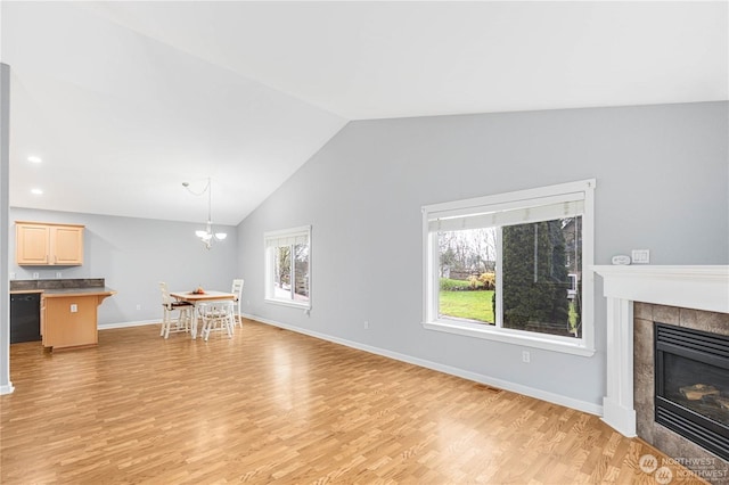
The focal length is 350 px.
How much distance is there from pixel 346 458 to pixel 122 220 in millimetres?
7390

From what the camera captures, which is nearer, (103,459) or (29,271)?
(103,459)

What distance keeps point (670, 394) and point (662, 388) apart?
2.3 inches

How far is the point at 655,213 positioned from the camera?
2818 mm

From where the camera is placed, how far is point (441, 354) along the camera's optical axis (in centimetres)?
429

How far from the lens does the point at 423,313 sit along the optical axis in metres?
4.50

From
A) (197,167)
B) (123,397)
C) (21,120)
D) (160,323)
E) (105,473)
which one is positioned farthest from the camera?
(160,323)

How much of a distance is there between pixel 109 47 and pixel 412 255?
394 cm

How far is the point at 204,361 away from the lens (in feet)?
15.7

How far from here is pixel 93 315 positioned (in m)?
5.69

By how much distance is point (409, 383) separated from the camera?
387 centimetres

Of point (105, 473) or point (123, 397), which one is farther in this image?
point (123, 397)

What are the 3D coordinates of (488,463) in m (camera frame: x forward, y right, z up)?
(2.30, 0.82, -1.46)

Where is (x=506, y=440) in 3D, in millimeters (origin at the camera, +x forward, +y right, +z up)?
(2609, 1061, -1478)

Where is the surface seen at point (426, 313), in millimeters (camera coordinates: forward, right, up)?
(4461, 794, -910)

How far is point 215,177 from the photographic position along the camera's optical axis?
20.9ft

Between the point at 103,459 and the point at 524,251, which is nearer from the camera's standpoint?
the point at 103,459

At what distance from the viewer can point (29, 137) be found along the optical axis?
4.58 metres

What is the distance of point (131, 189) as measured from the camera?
6.39m

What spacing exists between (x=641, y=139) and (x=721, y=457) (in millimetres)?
2292

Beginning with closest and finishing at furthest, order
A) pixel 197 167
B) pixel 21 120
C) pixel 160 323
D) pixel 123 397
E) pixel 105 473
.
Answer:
1. pixel 105 473
2. pixel 123 397
3. pixel 21 120
4. pixel 197 167
5. pixel 160 323

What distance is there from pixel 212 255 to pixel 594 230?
26.5ft

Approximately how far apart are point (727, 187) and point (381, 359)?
391cm
